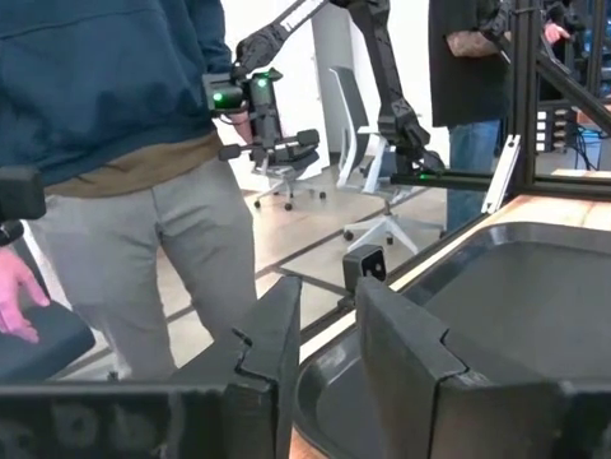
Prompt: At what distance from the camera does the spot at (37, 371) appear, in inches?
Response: Its depth is about 45.8 inches.

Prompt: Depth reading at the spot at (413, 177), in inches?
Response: It's 35.0 inches away.

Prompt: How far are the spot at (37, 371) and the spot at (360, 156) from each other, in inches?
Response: About 75.7 inches.

